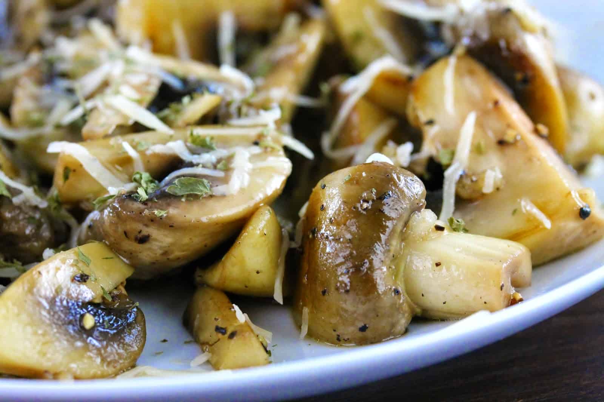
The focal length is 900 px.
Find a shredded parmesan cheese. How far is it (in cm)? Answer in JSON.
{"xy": [456, 166], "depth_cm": 17.1}
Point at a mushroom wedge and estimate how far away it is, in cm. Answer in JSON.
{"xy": [392, 260], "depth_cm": 15.0}
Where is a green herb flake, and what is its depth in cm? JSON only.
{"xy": [190, 187], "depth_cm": 15.6}
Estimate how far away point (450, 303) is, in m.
0.151
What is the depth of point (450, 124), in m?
0.179
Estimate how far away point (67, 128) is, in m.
0.190
